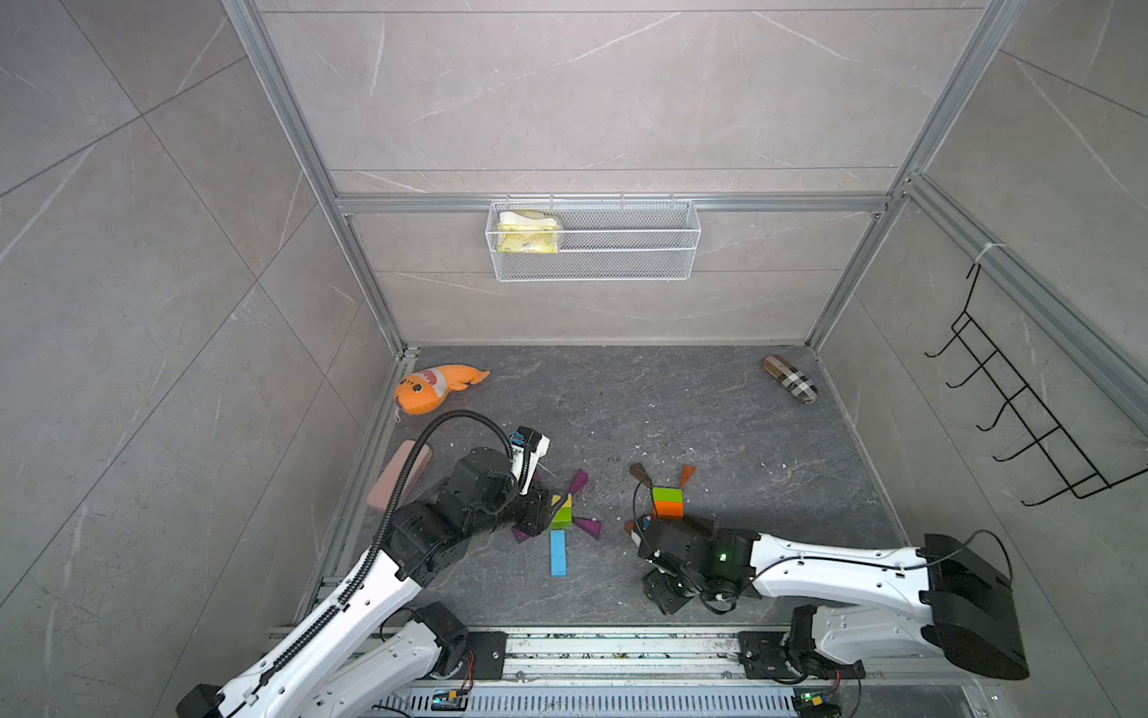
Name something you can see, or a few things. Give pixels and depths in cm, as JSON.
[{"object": "orange brown wedge block", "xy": [689, 471], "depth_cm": 95.2}, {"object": "plaid brown case", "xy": [793, 380], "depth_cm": 110.6}]
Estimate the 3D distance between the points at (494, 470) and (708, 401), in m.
0.72
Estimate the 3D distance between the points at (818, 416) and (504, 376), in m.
0.81
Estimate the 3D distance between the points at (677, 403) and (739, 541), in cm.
55.2
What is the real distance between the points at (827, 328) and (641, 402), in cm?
57.4
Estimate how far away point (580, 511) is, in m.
0.92
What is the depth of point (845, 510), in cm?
91.9
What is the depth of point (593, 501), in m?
0.94
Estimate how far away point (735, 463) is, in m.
0.99
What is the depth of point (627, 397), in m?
1.12
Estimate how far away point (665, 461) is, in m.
1.00
